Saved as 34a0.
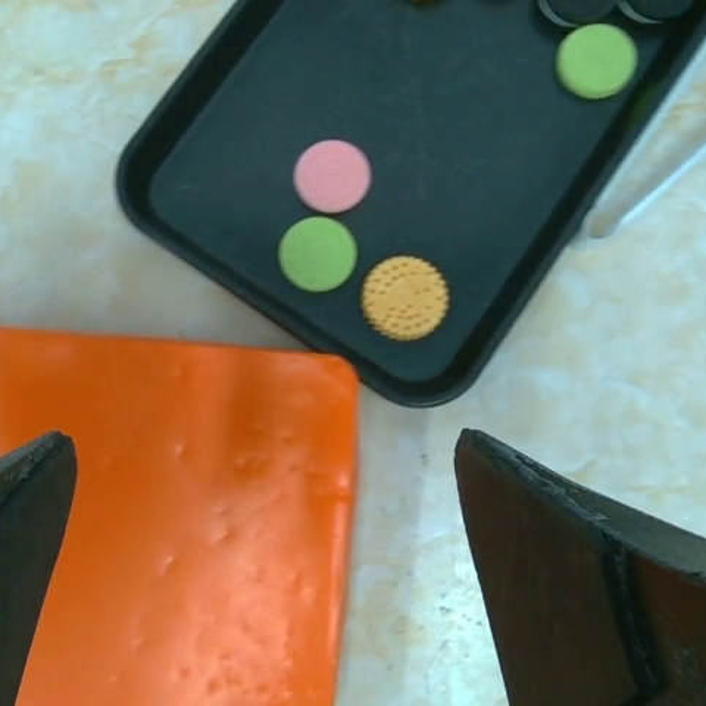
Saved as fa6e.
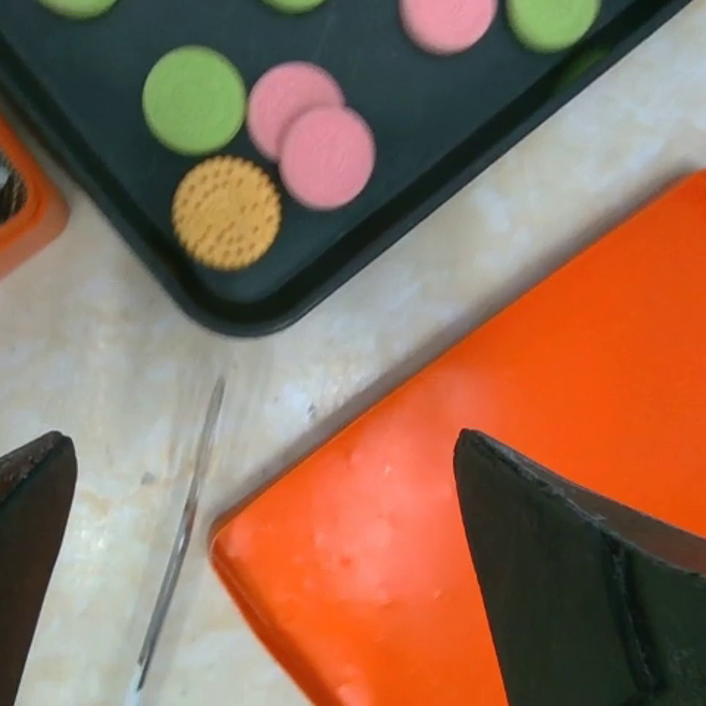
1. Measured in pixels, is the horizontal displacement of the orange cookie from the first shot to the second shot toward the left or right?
left
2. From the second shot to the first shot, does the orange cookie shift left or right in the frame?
right
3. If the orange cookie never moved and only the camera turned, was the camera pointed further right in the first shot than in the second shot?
no
